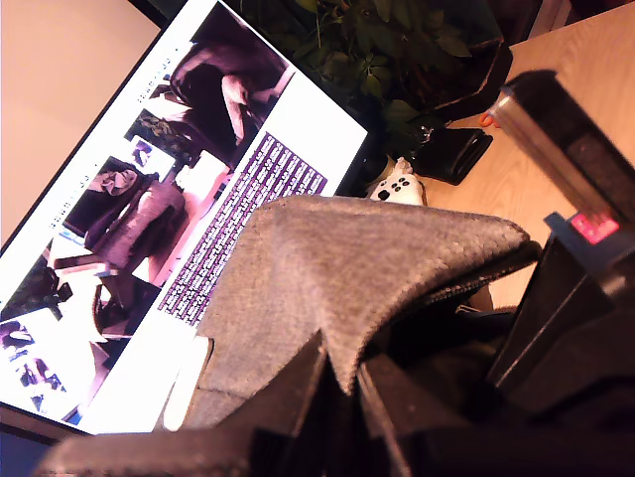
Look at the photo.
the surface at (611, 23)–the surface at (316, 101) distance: 41 centimetres
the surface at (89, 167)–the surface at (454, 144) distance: 50 centimetres
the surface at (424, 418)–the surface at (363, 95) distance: 70 centimetres
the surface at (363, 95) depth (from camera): 73 centimetres
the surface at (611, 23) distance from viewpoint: 61 centimetres
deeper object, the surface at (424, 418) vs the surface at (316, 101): The surface at (316, 101)
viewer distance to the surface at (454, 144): 68 centimetres
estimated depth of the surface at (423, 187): 72 centimetres
